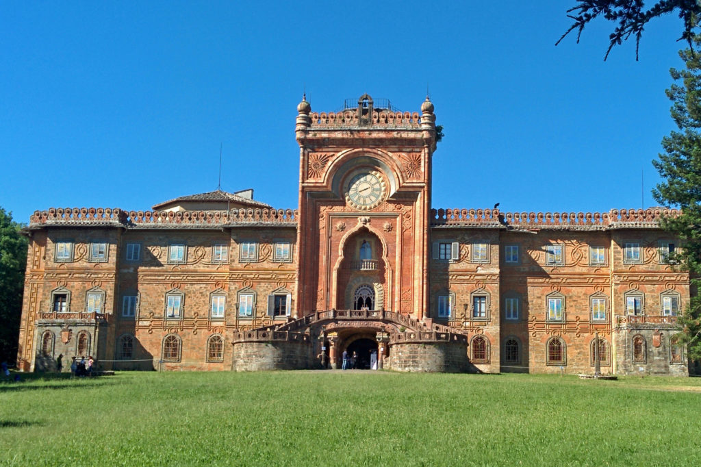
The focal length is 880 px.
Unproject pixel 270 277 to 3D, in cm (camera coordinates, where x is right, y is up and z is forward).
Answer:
(-495, -271, 5425)

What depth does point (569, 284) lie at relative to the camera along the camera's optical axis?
53.4 metres

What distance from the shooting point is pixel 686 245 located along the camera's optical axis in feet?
127

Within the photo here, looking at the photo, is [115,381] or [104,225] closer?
[115,381]

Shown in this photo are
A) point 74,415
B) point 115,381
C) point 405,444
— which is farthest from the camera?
point 115,381

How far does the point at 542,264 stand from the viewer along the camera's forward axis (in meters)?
53.7

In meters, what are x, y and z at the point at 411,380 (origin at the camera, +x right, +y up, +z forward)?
(2.30, -5.58, 33.53)

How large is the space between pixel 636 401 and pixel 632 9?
1556cm

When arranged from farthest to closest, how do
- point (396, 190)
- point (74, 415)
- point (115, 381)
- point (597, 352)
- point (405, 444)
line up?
point (396, 190)
point (597, 352)
point (115, 381)
point (74, 415)
point (405, 444)

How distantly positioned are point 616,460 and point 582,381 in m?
21.8

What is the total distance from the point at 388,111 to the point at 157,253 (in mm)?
16945

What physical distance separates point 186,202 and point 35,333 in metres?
14.4

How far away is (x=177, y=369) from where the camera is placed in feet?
176

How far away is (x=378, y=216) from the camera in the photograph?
5297 cm

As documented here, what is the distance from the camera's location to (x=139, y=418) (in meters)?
20.9

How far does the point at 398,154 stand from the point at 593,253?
43.5ft

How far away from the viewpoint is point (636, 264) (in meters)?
52.3

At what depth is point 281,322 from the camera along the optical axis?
53750 mm

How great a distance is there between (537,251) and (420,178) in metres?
8.45

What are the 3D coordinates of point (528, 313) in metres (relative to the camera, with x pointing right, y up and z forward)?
(10.73, -4.86, 53.28)

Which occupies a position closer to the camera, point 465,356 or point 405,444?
point 405,444

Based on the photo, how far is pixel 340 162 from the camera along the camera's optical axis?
53.4 metres
